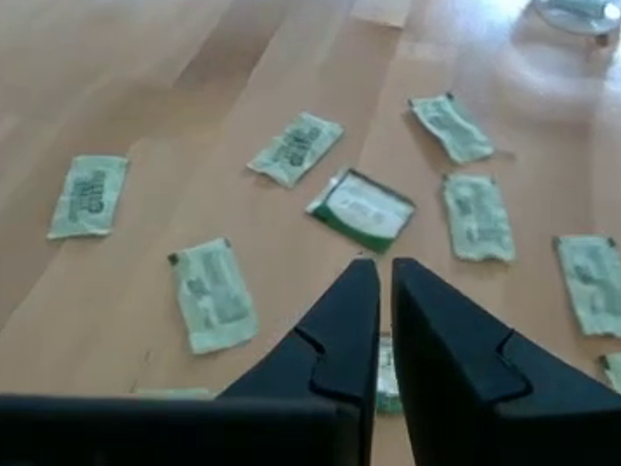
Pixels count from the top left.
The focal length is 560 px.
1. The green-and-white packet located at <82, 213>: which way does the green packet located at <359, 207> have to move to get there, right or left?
Left
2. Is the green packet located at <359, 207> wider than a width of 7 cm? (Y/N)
N
